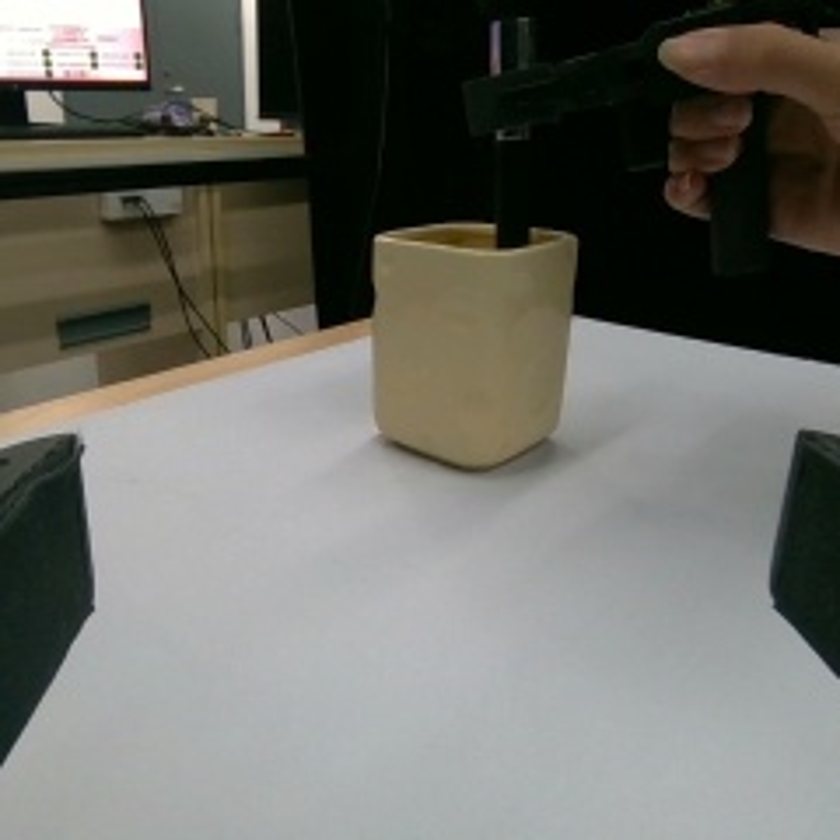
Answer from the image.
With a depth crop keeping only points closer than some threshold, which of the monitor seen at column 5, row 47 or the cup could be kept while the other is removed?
the cup

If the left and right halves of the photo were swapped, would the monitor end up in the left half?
no

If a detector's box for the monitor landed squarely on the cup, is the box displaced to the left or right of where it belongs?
right

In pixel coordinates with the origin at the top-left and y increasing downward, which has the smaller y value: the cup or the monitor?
the monitor

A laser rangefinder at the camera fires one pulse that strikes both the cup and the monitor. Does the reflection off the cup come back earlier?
yes

